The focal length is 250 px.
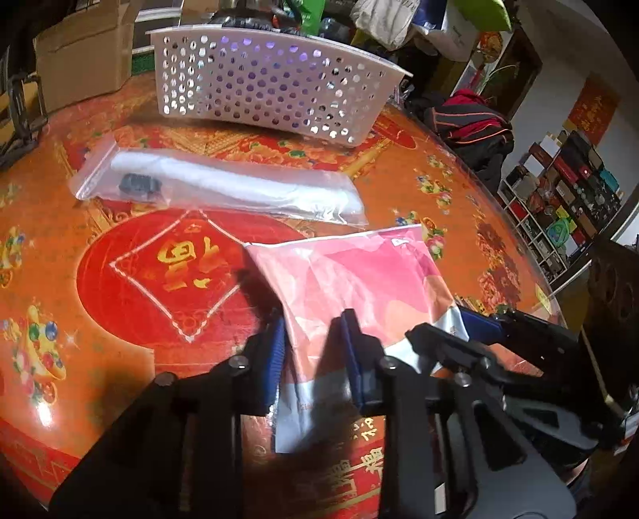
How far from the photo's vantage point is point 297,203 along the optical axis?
18.7cm

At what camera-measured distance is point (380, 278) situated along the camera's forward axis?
152 millimetres

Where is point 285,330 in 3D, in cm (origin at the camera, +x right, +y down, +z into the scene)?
(-1.3, 3.6, 11.1)

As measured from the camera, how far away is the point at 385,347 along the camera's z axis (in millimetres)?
126

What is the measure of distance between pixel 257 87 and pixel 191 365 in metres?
0.252

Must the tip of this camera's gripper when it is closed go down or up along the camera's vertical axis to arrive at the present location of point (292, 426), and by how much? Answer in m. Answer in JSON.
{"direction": "down", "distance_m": 0.051}

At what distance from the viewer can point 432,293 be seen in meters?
0.153

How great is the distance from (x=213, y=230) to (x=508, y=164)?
10.981 ft

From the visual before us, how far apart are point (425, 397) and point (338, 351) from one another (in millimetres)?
59

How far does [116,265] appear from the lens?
4.86 inches

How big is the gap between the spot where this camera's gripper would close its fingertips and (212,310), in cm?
5.7

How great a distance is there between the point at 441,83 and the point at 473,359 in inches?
91.07

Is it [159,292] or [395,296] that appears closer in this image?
[159,292]

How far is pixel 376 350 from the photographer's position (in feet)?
0.290

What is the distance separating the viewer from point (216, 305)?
0.438ft

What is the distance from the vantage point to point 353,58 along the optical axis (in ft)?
0.592

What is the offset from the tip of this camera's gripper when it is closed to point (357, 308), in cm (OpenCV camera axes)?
(2.5, -0.4, 0.2)

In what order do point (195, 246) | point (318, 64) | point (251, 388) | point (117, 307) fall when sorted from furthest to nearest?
point (318, 64) > point (195, 246) > point (117, 307) > point (251, 388)

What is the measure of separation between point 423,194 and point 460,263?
0.342 ft

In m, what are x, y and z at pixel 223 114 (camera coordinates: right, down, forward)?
(-0.102, -0.159, 0.235)

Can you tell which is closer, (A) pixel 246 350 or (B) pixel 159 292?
(A) pixel 246 350

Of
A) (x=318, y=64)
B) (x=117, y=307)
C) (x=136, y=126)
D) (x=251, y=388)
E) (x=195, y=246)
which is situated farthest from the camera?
(x=136, y=126)

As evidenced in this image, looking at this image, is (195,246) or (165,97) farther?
(165,97)

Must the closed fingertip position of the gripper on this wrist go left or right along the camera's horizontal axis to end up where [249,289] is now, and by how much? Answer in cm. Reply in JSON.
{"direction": "left", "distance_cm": 3.8}

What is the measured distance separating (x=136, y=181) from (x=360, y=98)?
0.231m

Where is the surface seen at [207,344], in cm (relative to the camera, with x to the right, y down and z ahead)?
(-5.7, 4.9, 11.9)

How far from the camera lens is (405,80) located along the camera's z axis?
769 mm
